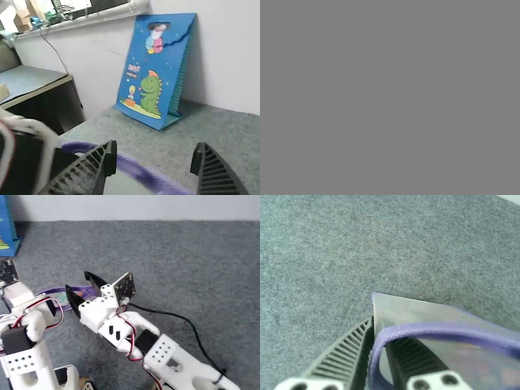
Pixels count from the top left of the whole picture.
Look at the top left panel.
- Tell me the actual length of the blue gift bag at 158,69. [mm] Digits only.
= 267
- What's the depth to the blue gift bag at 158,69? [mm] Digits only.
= 520
